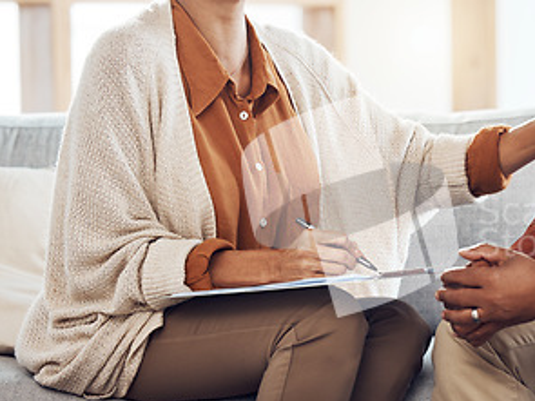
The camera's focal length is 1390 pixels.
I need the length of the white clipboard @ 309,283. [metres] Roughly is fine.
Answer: 0.31 metres
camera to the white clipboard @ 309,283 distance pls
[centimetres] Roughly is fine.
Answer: 166 centimetres
